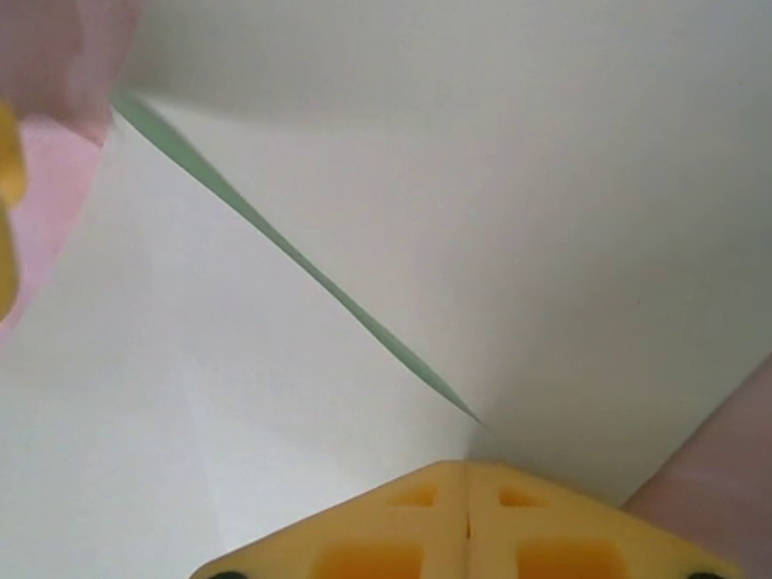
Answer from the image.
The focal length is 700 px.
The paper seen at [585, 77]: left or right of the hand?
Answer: right
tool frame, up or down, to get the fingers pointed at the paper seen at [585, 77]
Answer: up
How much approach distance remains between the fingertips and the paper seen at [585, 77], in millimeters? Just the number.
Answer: 6
